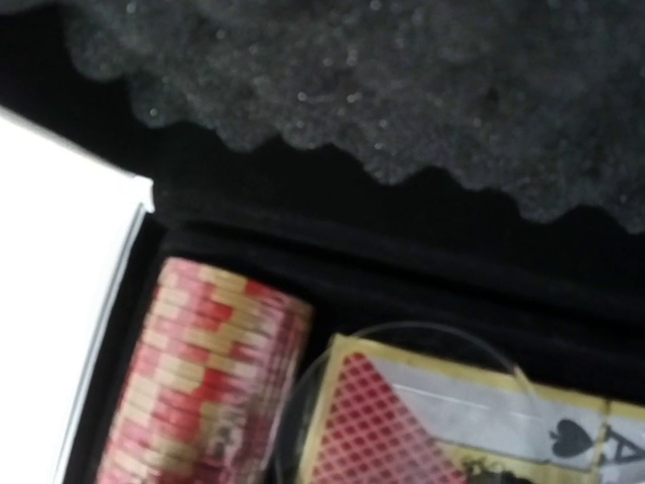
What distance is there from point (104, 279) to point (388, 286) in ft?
0.228

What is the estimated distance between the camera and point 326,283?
0.370 feet

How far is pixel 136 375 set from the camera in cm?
10.8

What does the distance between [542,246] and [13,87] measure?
0.342 feet

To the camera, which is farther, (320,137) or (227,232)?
(227,232)

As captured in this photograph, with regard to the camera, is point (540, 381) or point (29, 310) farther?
point (29, 310)

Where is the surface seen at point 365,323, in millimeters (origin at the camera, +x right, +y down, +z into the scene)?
(11, 18, 116)

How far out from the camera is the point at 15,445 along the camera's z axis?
0.138 metres

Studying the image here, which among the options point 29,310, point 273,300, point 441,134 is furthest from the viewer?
point 29,310

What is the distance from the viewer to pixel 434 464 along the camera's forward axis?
0.109 meters

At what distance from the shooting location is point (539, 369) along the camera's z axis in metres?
0.113

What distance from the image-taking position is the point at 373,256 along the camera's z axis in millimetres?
113

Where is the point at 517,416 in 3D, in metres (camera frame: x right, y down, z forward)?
(0.046, 0.040, 0.111)

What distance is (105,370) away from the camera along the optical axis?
117mm

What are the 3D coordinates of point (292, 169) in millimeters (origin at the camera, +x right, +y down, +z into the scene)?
(-5, -16, 113)

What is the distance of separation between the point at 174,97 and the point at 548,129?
2.74 inches

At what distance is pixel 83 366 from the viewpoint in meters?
0.117

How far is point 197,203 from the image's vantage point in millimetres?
119

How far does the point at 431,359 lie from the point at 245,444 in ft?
0.148

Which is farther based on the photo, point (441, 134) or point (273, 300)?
point (273, 300)

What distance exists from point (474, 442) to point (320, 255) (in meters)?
0.055

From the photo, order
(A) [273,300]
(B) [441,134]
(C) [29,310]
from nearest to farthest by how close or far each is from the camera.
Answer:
(B) [441,134]
(A) [273,300]
(C) [29,310]
